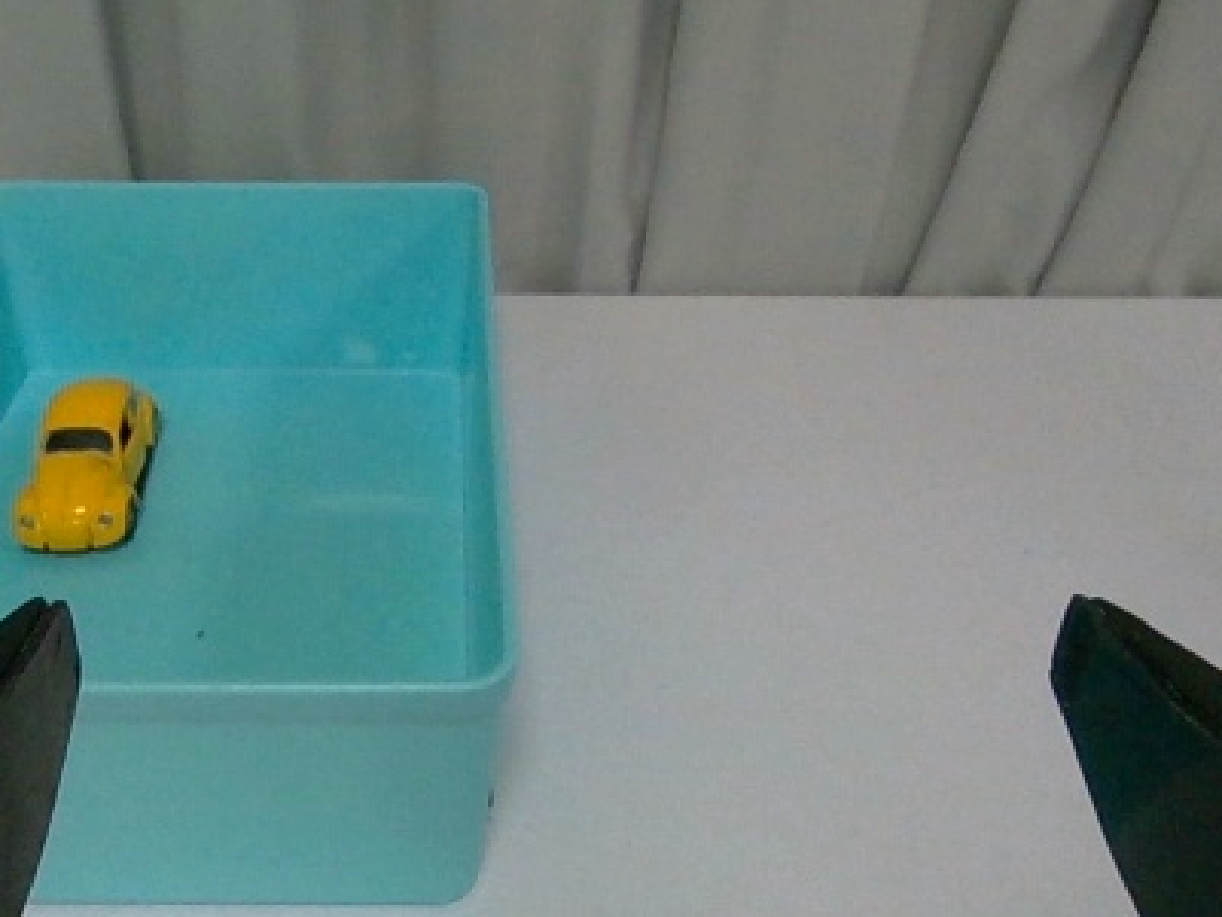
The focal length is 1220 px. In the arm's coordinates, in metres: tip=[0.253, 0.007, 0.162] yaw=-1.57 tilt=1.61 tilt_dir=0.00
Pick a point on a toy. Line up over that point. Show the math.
Toy: at (89, 461)
Going straight down, the gripper lands: below the picture
Gap right in the picture ~ -0.142 m
Gap up in the picture ~ 0.331 m
Picture right, in the arm's axes = (cos(yaw), sin(yaw)) = (cos(-1.57), sin(-1.57)) = (0.001, -1.000)
Picture up, in the arm's axes = (-sin(yaw), cos(yaw)) = (1.000, 0.001)
Move = gap right * picture right + gap up * picture up = -0.142 * (0.001, -1.000) + 0.331 * (1.000, 0.001) = (0.331, 0.142) m
New position = tip + move = (0.253, 0.007) + (0.331, 0.142) = (0.584, 0.149) m
Distance to move = sqrt(0.331**2 + 0.142**2) = 0.360 m
Lined up before the move (within 0.02 m)? 0.360 >= 0.02, so no
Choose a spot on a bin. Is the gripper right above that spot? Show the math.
Bin: at (382, 796)
Going straight down, the gripper lands: below the picture
Gap right in the picture ~ -0.019 m
Gap up in the picture ~ 0.157 m
Picture right, in the arm's axes = (cos(yaw), sin(yaw)) = (cos(-1.57), sin(-1.57)) = (0.001, -1.000)
Picture up, in the arm's axes = (-sin(yaw), cos(yaw)) = (1.000, 0.001)
Move = gap right * picture right + gap up * picture up = -0.019 * (0.001, -1.000) + 0.157 * (1.000, 0.001) = (0.157, 0.019) m
New position = tip + move = (0.253, 0.007) + (0.157, 0.019) = (0.410, 0.026) m
Distance to move = sqrt(0.157**2 + 0.019**2) = 0.158 m
Lined up (within 0.02 m)? 0.158 >= 0.02, so no
